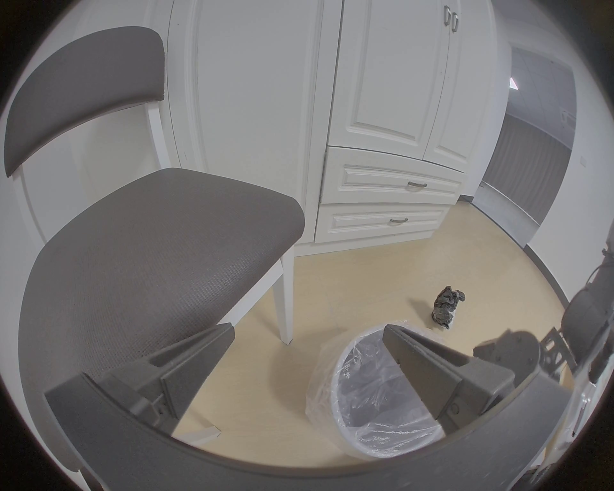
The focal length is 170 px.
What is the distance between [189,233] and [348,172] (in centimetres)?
47.2

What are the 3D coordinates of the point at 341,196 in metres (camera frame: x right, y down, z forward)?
(0.113, -0.163, 0.529)

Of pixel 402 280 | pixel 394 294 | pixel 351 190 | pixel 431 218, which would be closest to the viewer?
pixel 351 190

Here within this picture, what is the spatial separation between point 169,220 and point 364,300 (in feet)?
1.98

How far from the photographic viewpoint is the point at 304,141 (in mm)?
395

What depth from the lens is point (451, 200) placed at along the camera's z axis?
67.9 centimetres

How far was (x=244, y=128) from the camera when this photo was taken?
0.34 meters

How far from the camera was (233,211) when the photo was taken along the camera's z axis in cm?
14.7

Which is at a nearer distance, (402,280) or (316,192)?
(316,192)

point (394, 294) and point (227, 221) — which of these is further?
point (394, 294)

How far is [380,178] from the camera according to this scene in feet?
1.68

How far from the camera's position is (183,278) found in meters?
0.09

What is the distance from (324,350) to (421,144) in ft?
2.47

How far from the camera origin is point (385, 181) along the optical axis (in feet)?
1.71

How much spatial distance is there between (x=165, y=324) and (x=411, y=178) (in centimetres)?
73.1

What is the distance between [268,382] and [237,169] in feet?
1.90

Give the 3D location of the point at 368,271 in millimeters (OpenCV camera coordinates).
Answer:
(265, 108, 680)

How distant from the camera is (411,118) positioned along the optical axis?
0.39 m

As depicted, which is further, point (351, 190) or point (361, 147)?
point (351, 190)

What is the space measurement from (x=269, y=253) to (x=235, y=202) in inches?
3.02

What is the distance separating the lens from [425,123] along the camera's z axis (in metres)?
0.41

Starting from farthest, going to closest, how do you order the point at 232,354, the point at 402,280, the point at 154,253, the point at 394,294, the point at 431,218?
1. the point at 431,218
2. the point at 402,280
3. the point at 394,294
4. the point at 232,354
5. the point at 154,253

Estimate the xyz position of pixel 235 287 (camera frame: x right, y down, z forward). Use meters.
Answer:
(-0.047, 0.027, 0.101)
